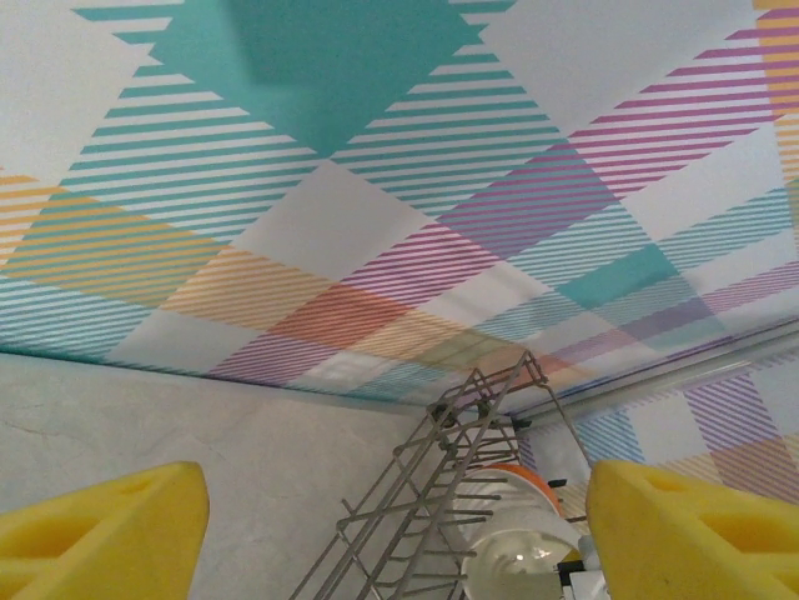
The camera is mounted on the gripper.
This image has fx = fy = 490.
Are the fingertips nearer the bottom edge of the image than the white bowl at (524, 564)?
no

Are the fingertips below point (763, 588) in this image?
no

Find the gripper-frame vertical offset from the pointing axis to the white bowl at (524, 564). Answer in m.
0.333 meters down

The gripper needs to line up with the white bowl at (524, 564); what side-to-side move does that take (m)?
0.119 meters right

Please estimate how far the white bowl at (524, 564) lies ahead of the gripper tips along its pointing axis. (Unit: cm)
22.3 centimeters

